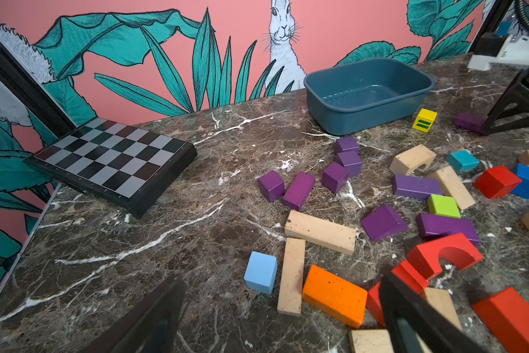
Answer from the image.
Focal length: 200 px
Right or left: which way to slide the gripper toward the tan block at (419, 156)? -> right
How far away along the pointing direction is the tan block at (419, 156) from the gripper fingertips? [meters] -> 0.228
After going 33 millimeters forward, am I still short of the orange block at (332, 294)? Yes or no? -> Yes
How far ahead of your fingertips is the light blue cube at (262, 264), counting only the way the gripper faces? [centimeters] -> 8.9
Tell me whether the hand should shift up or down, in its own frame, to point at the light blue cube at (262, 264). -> down
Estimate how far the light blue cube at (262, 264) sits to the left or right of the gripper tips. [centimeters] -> 1.9 left
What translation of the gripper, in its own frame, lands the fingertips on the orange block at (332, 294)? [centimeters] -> 5.1 right; 10.5 down; 6.2 forward
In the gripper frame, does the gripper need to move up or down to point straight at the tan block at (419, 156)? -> down
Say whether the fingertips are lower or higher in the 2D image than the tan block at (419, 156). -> Lower
